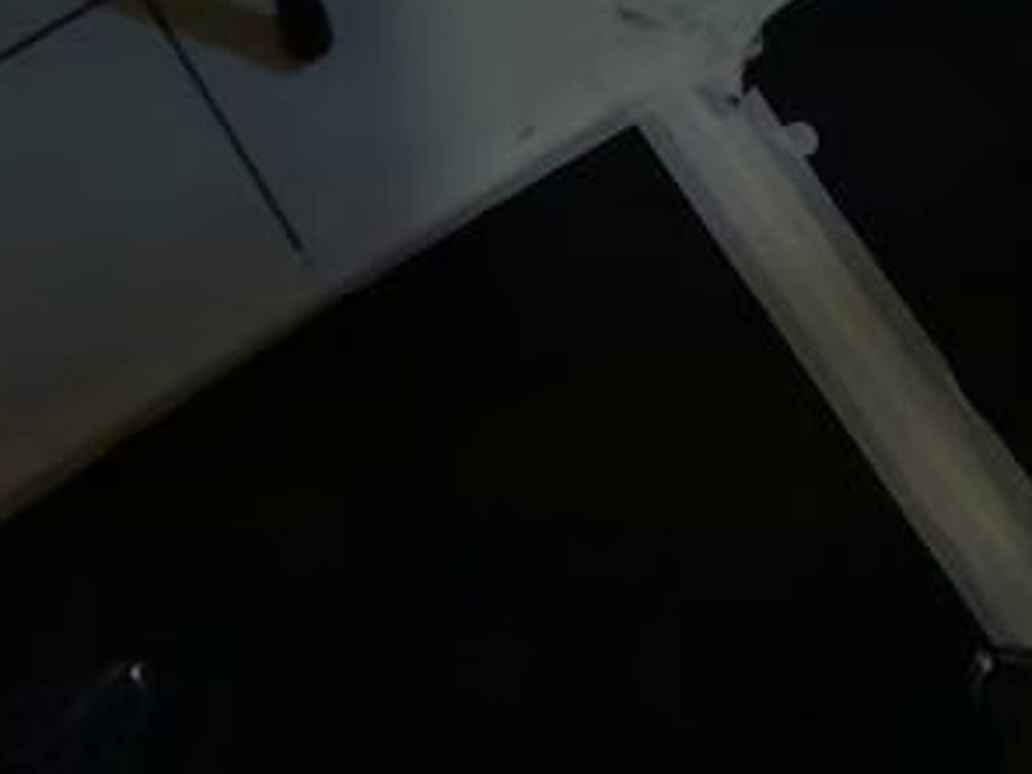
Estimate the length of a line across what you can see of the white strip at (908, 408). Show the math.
Real size ≈ 5.6 cm
Endpoints: (860, 443), (952, 378)
Apparent size = √((952 - 860)² + (443 - 378)²) = 113 px
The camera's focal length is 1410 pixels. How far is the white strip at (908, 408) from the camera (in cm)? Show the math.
Depth = focal length · real size / apparent size = 1410 · 5.6 / 113 = 69.9 cm
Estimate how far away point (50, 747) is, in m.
0.09
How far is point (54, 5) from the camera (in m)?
0.72
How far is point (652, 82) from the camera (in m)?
0.71
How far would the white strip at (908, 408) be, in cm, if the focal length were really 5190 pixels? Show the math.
Depth = focal length · real size / apparent size = 5190 · 5.6 / 113 = 257.2 cm
